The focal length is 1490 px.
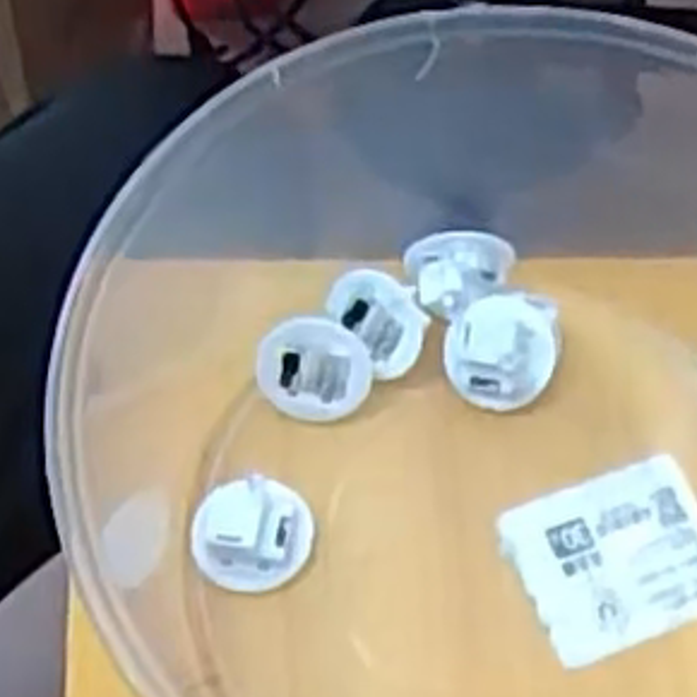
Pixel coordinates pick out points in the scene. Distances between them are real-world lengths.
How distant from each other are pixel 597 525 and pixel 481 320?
6.8 centimetres

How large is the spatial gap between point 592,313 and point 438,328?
52 millimetres

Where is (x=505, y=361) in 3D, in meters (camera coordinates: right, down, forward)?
(0.045, 0.004, 0.420)

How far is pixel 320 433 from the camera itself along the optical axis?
17.01 inches

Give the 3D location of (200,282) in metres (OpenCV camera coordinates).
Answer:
(-0.044, -0.020, 0.449)

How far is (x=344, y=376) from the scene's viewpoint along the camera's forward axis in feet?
1.41

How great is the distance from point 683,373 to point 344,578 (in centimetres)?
12.0

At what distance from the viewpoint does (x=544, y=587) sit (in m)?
0.42

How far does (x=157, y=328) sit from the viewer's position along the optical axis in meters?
0.45

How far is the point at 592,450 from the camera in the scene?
0.44 m

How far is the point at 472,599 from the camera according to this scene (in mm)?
413

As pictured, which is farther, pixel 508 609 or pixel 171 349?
pixel 171 349

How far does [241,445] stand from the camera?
42.5cm

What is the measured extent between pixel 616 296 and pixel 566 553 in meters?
0.09

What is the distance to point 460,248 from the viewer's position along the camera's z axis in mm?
432

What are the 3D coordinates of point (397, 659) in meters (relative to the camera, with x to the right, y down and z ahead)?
(0.013, 0.084, 0.402)

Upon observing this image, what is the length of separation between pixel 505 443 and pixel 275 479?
6.9cm

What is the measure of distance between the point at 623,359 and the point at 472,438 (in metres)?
0.05

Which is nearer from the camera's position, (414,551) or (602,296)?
(414,551)

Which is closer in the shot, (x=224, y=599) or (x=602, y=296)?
(x=224, y=599)

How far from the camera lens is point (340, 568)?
416 mm
